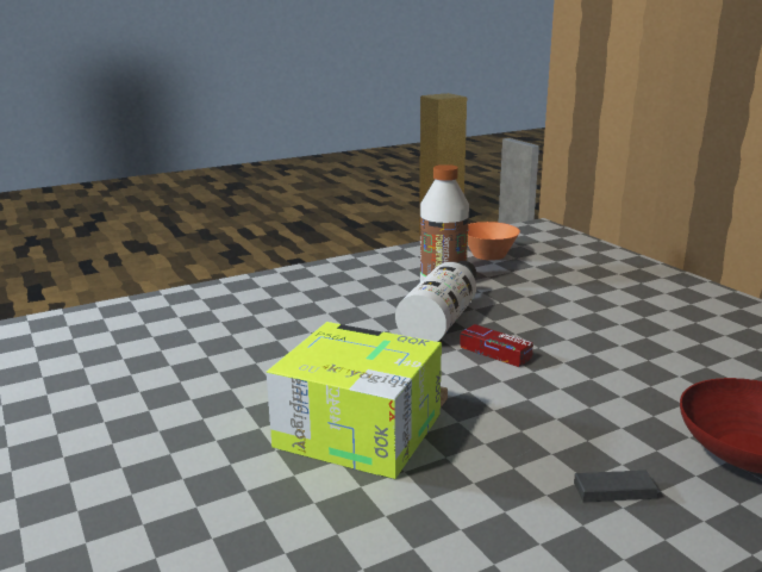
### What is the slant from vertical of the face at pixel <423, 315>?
~0°

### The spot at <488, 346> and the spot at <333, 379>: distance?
~23.9 centimeters

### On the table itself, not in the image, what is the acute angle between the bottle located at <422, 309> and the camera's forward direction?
~24°

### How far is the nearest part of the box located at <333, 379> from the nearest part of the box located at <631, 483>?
~12.9 centimeters

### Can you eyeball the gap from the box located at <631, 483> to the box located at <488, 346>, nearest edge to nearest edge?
~19.0 centimeters

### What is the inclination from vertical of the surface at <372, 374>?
~90°

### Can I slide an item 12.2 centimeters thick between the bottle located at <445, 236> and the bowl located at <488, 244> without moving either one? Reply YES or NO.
NO

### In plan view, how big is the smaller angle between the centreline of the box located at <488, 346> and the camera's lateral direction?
~40°

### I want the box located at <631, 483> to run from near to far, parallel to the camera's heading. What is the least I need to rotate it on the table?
~87°

